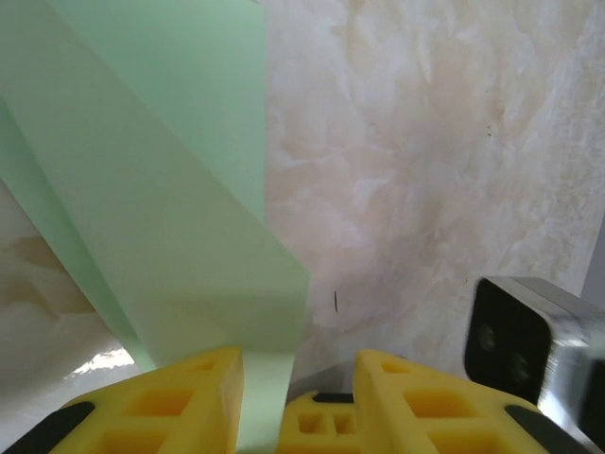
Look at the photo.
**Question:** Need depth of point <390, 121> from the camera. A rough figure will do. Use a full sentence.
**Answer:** In this image, the depth of point <390, 121> is roughly 0.15 m.

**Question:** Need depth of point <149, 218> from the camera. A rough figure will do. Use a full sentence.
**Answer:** In this image, the depth of point <149, 218> is roughly 0.08 m.

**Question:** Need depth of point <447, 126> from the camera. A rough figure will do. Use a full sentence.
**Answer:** In this image, the depth of point <447, 126> is roughly 0.18 m.

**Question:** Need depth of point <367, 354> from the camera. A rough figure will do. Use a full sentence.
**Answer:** In this image, the depth of point <367, 354> is roughly 0.09 m.

